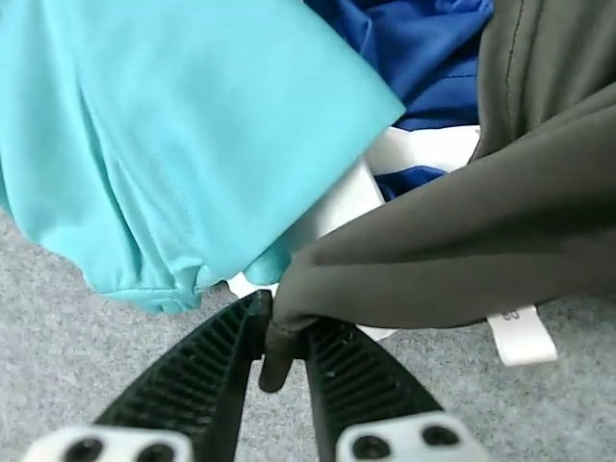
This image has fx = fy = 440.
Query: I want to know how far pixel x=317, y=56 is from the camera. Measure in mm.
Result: 120
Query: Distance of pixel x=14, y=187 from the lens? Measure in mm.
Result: 164
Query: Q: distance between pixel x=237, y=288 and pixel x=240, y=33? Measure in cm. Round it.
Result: 9
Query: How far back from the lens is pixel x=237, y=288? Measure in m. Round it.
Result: 0.16
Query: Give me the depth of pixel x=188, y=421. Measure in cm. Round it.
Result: 8
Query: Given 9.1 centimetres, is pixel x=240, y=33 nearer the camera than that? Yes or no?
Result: No
